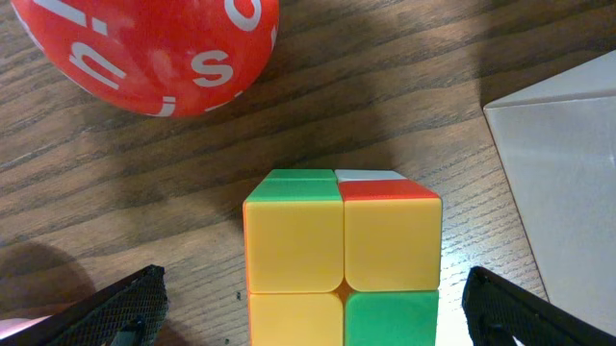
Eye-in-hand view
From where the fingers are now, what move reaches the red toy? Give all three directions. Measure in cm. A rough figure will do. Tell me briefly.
Roughly 3 cm left, 7 cm up and 0 cm back.
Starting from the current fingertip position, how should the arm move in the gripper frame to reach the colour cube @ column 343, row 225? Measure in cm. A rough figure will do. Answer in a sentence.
It's 1 cm right, 3 cm up and 1 cm back.
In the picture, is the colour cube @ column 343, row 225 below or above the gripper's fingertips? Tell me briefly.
The colour cube @ column 343, row 225 appears above the gripper's fingertips in the picture.
